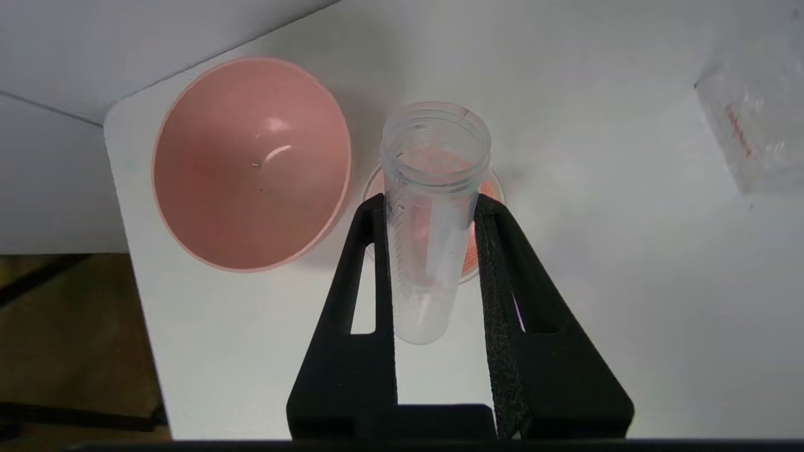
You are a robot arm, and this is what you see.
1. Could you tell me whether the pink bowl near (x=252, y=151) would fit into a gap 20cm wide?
Yes
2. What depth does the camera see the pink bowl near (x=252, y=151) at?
About 13.5in
